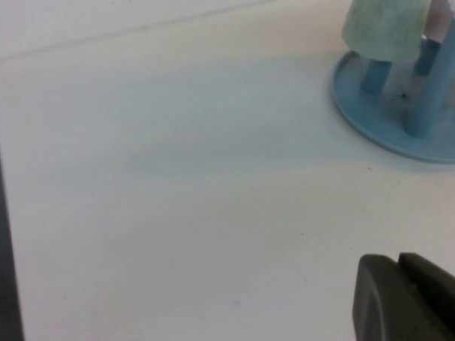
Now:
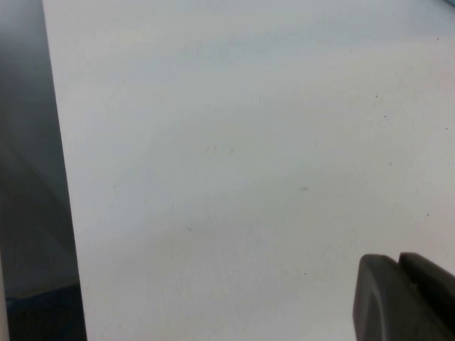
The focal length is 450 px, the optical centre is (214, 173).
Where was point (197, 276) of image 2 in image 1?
out of view
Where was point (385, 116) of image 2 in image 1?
[291, 232]
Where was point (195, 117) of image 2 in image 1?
[130, 227]
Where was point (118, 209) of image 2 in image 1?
[54, 320]
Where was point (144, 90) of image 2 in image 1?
[83, 197]
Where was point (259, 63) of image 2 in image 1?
[188, 176]
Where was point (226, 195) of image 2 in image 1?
[155, 306]
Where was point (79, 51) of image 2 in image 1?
[23, 155]
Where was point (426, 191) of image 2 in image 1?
[322, 303]
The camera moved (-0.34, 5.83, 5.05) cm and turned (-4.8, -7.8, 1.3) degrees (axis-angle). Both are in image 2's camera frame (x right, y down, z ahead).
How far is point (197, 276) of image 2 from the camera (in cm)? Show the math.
Same point in image 1: out of view, so can't triangulate
Depth by eye ~ 27.9 cm
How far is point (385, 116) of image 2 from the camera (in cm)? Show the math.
Same point in image 1: (291, 232)
Lens distortion: small
Without the rotation = (291, 232) rotated by (4.8, 7.8, -1.3) degrees = (356, 193)
Parallax in y = 193 - 116 = 77 px
Pixels from centre = 193 - 173 = 20 px
Depth = (focal length * move down - pixels from centre * move ahead) / parallax = (450 * 5.83 - 20 * 5.05) / 77 = (2623.5 - 101) / 77 = 2522.5 / 77 = 32.8 cm
